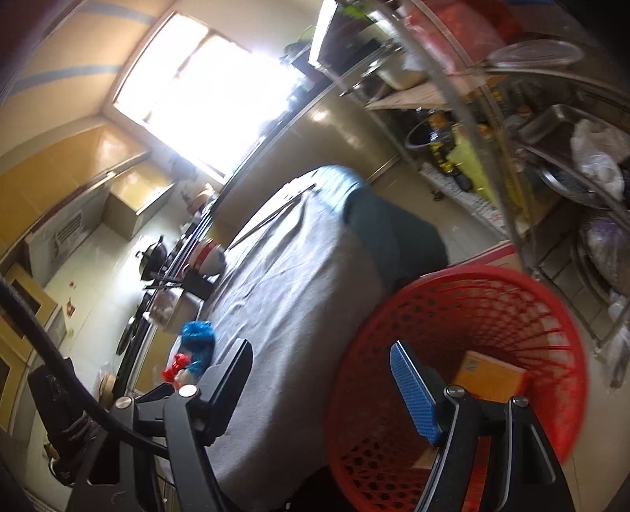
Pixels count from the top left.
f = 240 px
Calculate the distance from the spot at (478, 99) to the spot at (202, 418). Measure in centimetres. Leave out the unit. 50.5
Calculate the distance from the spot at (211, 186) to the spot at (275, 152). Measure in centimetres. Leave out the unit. 95.5
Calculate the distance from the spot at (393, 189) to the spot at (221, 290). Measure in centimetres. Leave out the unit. 123.6
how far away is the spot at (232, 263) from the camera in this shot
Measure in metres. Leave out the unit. 0.702
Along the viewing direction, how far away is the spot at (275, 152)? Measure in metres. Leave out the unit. 1.461
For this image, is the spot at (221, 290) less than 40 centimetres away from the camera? no
